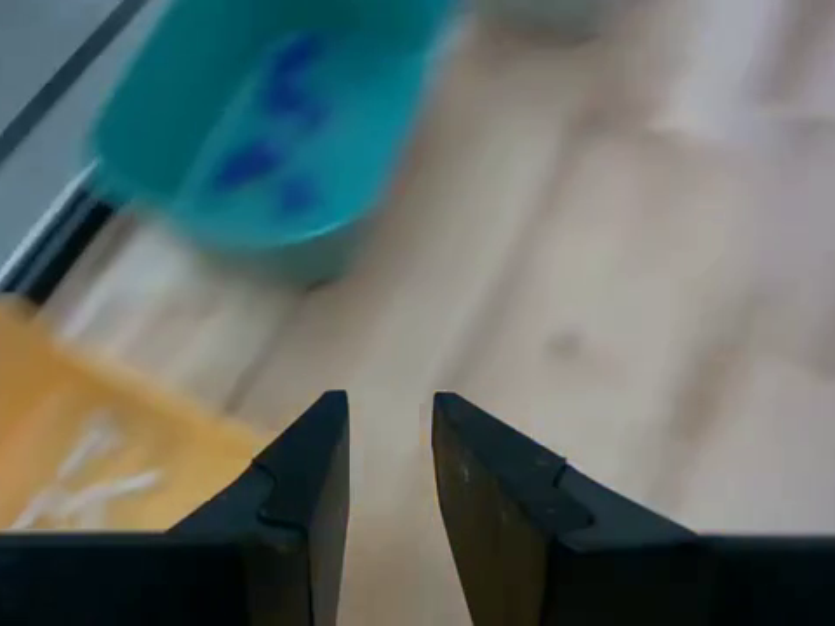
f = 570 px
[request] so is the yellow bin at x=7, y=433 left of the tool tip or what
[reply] Yes.
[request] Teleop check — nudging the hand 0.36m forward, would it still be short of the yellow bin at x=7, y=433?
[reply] No.
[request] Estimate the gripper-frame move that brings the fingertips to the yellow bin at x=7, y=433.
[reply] 0.188m left, 0.104m down, 0.162m forward.
